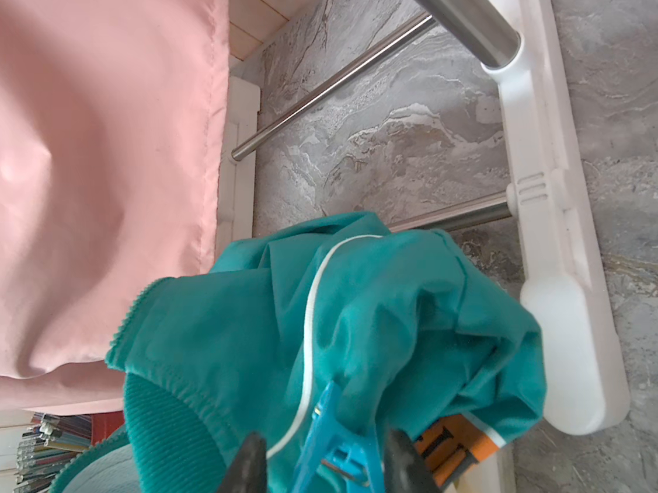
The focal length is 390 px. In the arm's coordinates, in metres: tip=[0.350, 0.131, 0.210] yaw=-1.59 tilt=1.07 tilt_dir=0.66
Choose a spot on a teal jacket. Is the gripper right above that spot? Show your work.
Teal jacket: pixel (190, 363)
Spot straight below the gripper: (565, 407)
Error right in the image: about -0.072 m
Error up in the image: about 0.019 m
Image right, in the arm's axes = (cos(yaw), sin(yaw)) = (cos(-1.59), sin(-1.59)) = (-0.019, -1.000)
Image up, in the arm's axes = (-sin(yaw), cos(yaw)) = (1.000, -0.019)
Move = error right * image right + error up * image up = -0.072 * (-0.019, -1.000) + 0.019 * (1.000, -0.019) = (0.020, 0.072) m
New position = tip + move = (0.350, 0.131) + (0.020, 0.072) = (0.370, 0.203) m
Length of the move = sqrt(0.020^2 + 0.072^2) = 0.075 m
Lined up (within 0.02 m)? 0.075 >= 0.02, so no
